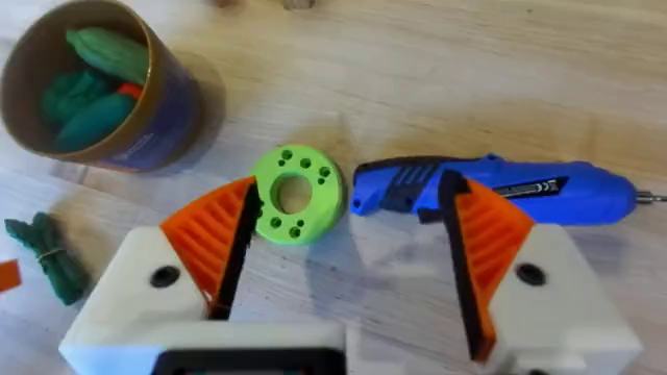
(1) When you look at this photo, can you tell me which of the two, the point at column 222, row 152 or the point at column 172, row 67, is positioned farther away from the camera that took it?
Solution: point at column 222, row 152
(2) How far from the camera would you say the point at column 29, row 347 is? (Unit: centimetres)
Solution: 37.5
(3) What depth does the camera see the point at column 574, row 56 at? (Unit: centimetres)
Solution: 36.0
(4) Work out how far the point at column 94, row 124 is from the camera's viewpoint. (Unit: centimetres)
Solution: 34.3
(5) Q: distance between the point at column 29, row 347 and the point at column 574, row 56? (Unit: centimetres)
Solution: 59.9
(6) distance from camera to the point at column 615, row 149? (Unit: centimetres)
Solution: 32.8
(7) What is the depth value of the point at column 638, row 124? (Unit: centimetres)
Solution: 33.1
